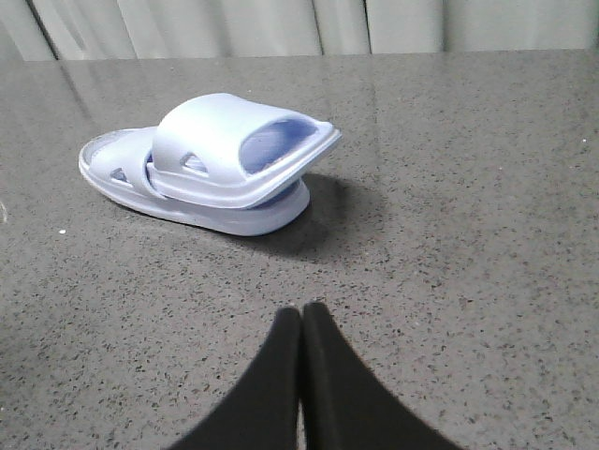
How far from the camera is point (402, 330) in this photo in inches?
10.40

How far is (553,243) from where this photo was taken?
296mm

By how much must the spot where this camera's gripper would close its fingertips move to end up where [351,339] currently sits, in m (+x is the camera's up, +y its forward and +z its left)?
(-0.040, 0.148, -0.027)

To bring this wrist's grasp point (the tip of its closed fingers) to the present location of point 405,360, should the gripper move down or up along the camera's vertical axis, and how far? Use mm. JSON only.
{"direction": "down", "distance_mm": 46}

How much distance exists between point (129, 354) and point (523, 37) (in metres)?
0.53

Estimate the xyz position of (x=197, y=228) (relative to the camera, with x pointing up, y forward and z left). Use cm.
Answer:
(-1.1, 38.1, 8.8)

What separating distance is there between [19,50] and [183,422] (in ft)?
3.33

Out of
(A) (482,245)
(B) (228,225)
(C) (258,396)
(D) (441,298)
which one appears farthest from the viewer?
(B) (228,225)

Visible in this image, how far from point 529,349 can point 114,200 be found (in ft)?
1.15

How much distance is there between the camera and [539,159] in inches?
14.50

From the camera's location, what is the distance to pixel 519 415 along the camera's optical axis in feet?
0.70

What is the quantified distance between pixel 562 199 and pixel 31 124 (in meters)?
0.67

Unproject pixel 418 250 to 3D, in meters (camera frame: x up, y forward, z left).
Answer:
(-0.024, 0.312, -0.079)

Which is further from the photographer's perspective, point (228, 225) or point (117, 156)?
point (117, 156)

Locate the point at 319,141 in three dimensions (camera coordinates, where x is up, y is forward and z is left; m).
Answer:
(0.046, 0.286, -0.010)

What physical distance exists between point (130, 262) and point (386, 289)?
202 mm

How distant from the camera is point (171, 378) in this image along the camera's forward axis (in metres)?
0.27

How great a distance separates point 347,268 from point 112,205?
24.9 cm

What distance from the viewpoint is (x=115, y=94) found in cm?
69.4

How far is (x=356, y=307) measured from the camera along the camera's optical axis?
283mm

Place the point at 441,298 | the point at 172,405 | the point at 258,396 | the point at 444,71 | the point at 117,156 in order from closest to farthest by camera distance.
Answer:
the point at 258,396
the point at 172,405
the point at 441,298
the point at 117,156
the point at 444,71

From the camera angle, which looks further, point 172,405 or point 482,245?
point 482,245

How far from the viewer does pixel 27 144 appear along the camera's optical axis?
601 mm

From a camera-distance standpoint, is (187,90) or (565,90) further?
(187,90)

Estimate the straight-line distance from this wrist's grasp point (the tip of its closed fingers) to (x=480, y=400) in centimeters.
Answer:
14.8

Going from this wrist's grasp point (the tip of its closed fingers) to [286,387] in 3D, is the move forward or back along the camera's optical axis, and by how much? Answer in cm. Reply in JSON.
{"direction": "back", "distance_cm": 4.0}

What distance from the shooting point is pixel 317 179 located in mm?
407
